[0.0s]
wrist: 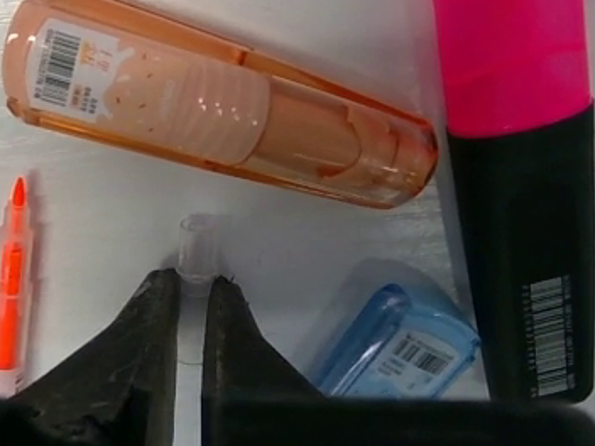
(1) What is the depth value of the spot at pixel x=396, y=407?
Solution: The spot at pixel x=396, y=407 sits about 3.5 cm away.
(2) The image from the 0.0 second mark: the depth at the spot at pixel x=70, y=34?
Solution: The camera is 11.3 cm from the spot at pixel x=70, y=34.
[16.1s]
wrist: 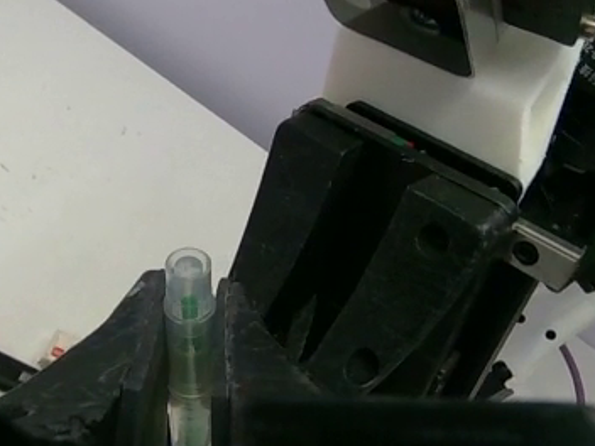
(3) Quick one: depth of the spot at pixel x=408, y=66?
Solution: Its depth is about 16.4 cm.
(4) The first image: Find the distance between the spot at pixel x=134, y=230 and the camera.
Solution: It's about 14.3 cm away.
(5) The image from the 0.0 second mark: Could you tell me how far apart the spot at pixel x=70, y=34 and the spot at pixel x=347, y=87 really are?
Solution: Just about 5.5 cm.
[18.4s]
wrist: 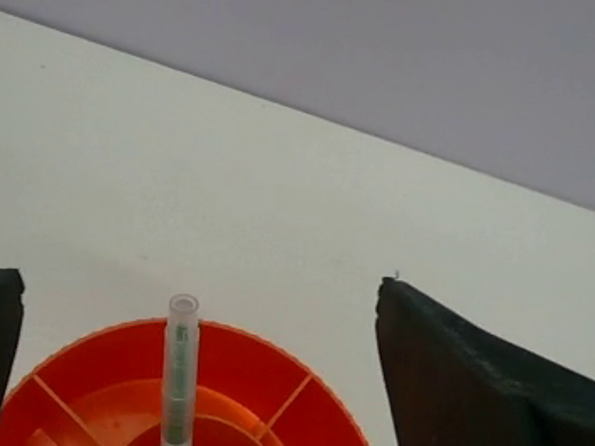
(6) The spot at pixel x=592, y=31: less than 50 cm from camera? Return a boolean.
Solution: True
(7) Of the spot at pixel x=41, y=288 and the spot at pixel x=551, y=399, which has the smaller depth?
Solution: The spot at pixel x=551, y=399, by the look of it.
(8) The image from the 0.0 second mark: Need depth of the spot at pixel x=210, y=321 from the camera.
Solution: It's 11.2 cm away.
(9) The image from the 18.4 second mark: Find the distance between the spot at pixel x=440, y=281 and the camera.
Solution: About 41.6 cm.
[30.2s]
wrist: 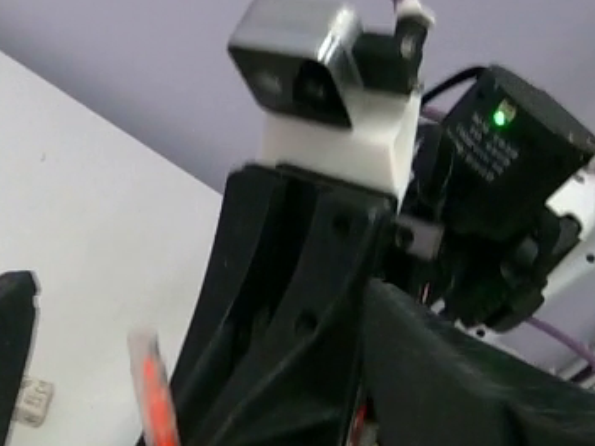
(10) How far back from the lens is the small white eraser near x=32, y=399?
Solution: I'd estimate 47.4 cm.
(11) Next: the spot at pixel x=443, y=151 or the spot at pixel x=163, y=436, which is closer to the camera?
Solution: It looks like the spot at pixel x=163, y=436 is nearer.
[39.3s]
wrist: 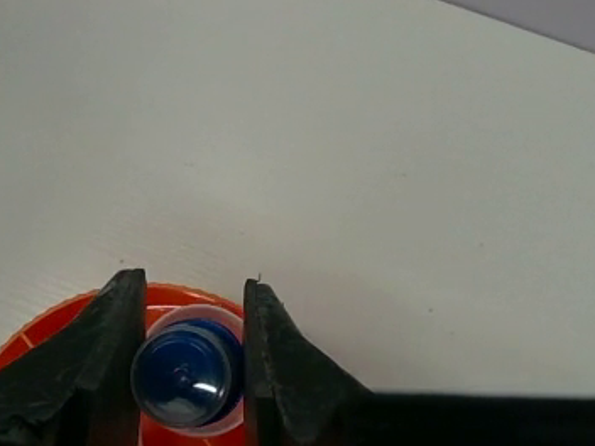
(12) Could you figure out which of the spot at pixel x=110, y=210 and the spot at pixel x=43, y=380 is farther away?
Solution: The spot at pixel x=110, y=210, it's more distant.
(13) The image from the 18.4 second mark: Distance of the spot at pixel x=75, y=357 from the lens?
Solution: That's 23.4 cm.
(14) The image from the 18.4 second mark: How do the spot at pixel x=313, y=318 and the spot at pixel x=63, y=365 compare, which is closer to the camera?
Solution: The spot at pixel x=63, y=365, by the look of it.
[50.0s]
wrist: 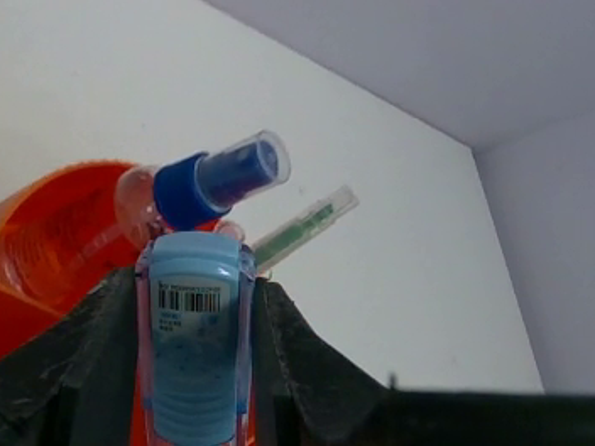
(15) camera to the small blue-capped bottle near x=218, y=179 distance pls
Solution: About 19.9 cm from the camera.
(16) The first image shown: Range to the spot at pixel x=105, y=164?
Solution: The spot at pixel x=105, y=164 sits about 13.6 cm away.
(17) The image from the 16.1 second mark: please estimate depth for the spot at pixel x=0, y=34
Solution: It's about 72.4 cm away.
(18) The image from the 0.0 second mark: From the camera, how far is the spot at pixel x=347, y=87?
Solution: It's about 13.5 cm away.
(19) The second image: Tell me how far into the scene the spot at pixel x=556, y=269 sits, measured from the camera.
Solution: Roughly 15.6 cm from the viewpoint.
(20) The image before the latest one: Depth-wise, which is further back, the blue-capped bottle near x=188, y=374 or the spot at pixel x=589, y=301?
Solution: The spot at pixel x=589, y=301 is more distant.
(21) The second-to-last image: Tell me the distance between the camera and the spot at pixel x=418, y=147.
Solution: Roughly 36.9 cm from the viewpoint.
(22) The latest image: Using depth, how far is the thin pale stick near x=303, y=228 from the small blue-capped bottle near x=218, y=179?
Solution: It comes to 3.3 cm.
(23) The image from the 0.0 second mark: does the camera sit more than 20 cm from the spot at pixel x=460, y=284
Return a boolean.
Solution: False
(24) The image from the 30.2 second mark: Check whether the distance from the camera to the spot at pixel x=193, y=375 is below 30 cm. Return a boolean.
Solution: True
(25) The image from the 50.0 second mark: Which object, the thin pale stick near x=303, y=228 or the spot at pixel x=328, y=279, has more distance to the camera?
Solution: The spot at pixel x=328, y=279 is the farther one.
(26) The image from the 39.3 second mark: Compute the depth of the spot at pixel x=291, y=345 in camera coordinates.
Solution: Somewhere near 10.3 cm.
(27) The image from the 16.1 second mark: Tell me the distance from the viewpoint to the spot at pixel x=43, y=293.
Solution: About 53.5 cm.
